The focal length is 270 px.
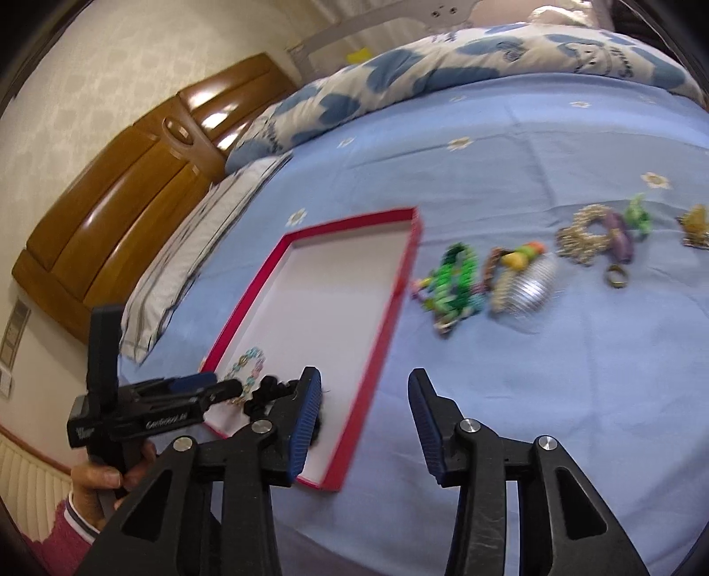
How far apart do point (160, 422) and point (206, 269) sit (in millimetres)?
498

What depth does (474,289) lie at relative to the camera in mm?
210

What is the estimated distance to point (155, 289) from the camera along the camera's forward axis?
1.681ft

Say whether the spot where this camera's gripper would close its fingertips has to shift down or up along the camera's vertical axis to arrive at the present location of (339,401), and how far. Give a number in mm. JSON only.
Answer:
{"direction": "down", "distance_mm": 42}

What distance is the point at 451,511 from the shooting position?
0.404ft

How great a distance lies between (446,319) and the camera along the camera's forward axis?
0.667 ft

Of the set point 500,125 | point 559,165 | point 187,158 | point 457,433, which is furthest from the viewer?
point 187,158

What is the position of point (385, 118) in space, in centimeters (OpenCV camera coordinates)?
(6.8, -52.0, 63.4)

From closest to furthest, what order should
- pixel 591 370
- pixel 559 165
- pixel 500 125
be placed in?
1. pixel 591 370
2. pixel 559 165
3. pixel 500 125

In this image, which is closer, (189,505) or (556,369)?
(189,505)

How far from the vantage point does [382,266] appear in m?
0.292

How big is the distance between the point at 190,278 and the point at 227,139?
86.5 centimetres

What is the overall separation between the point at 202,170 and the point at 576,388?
1.294m

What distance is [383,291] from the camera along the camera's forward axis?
0.269m

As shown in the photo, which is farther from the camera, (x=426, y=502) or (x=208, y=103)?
(x=208, y=103)

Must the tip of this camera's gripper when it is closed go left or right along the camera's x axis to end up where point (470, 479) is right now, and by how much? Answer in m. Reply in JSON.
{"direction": "right", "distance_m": 0.027}

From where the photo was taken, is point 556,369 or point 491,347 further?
point 491,347

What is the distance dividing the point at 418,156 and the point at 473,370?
1.267 ft

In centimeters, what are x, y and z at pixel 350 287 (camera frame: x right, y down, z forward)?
(-1.1, -1.9, 29.4)

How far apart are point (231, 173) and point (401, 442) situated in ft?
3.551

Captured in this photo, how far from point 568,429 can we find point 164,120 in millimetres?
1436

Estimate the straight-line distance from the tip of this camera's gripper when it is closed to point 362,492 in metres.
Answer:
0.096

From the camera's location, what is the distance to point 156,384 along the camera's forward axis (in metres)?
0.211

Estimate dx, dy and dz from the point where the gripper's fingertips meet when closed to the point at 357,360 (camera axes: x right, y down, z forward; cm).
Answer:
(-0.4, 1.1, 10.0)

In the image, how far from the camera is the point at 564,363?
0.147 m

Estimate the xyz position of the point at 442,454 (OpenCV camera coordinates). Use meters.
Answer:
(0.024, 0.045, 0.070)

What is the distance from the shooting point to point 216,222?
2.070 feet
